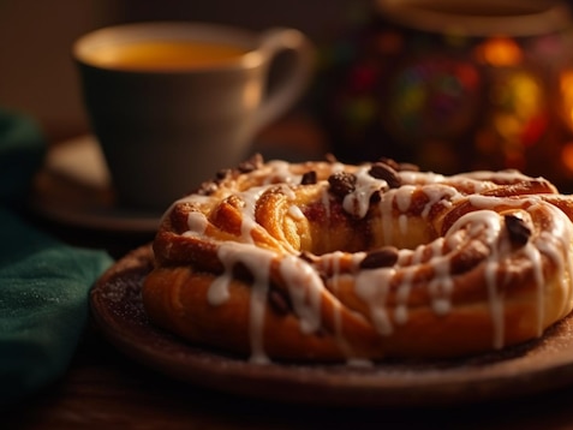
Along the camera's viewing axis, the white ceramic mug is 0.777 m out.
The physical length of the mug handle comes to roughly 0.059 m.
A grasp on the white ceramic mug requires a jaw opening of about 0.080 m.
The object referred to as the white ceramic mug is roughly 0.112 m long.
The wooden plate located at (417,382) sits 0.547 m from the camera.
